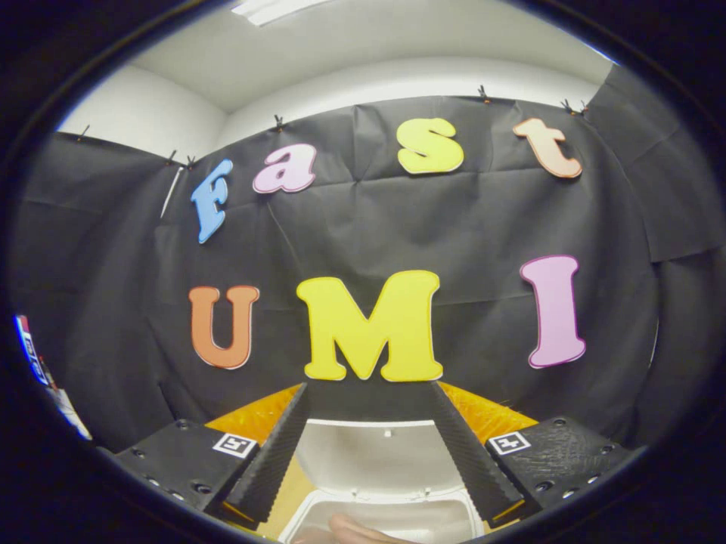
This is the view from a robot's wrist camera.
Looking through the camera, point (277, 124) is about 76.8cm away.
Measured from the camera, point (358, 216) is 62.9cm away.
The distance from the camera to point (240, 422) comes out to 8.4cm.
Point (287, 110) sits 101.1cm from the camera.
